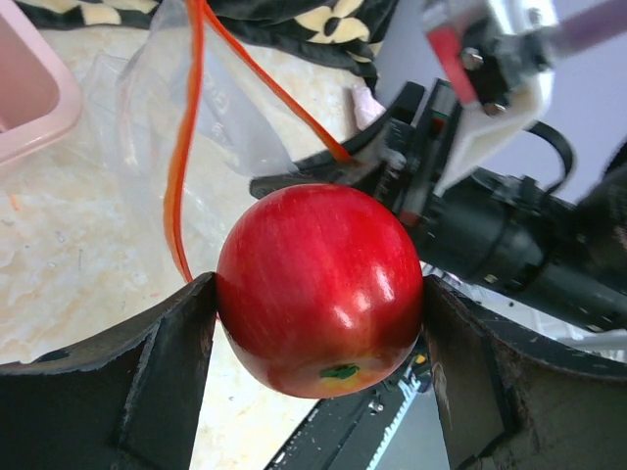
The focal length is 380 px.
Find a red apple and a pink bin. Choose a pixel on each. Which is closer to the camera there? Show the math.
Red apple: at (318, 278), depth ≈ 11.2 cm
Pink bin: at (40, 92), depth ≈ 24.2 cm
Depths: 11.2 < 24.2
Closer: red apple
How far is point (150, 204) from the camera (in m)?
0.397
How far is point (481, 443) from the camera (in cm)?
9.3
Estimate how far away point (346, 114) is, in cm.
67.7
